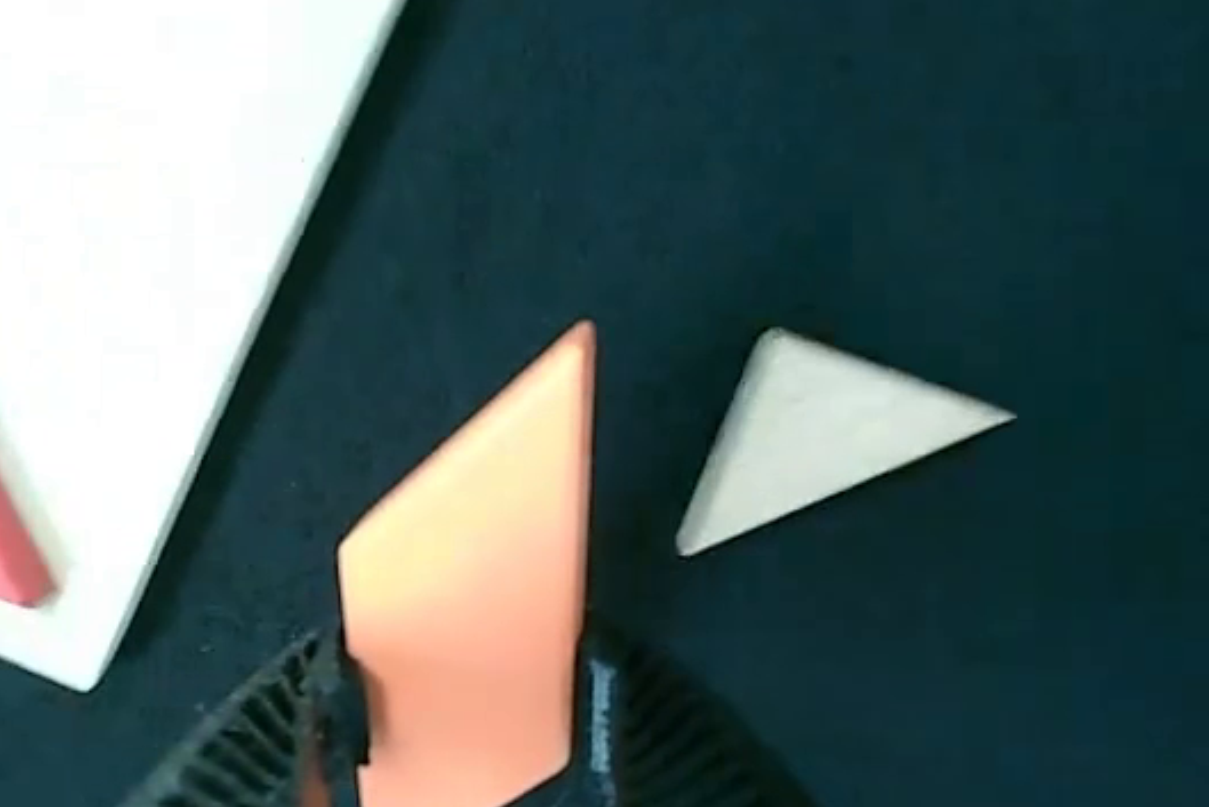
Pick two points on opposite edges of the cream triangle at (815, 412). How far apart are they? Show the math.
True size ≈ 2.5 cm
Endpoints: (780, 327), (847, 487)
Size in the image = sqrt((847 - 780)^2 + (487 - 327)^2) = 173 px
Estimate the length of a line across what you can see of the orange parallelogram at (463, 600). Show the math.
True size ≈ 2.9 cm
Endpoints: (342, 596), (582, 604)
Size in the image = sqrt((582 - 342)^2 + (604 - 596)^2) = 240 px
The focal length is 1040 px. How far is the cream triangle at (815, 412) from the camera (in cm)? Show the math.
Depth = focal length * true size / size in the image = 1040 * 2.5 / 173 = 15.0 cm
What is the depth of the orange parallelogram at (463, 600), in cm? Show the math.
Depth = focal length * true size / size in the image = 1040 * 2.9 / 240 = 12.6 cm
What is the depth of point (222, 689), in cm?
17.3
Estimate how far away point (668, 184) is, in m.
0.145
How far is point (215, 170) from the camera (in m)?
0.143
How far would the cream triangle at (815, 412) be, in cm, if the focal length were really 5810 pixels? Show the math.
Depth = focal length * true size / size in the image = 5810 * 2.5 / 173 = 84.0 cm
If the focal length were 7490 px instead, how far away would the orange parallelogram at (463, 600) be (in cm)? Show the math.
Depth = focal length * true size / size in the image = 7490 * 2.9 / 240 = 90.5 cm
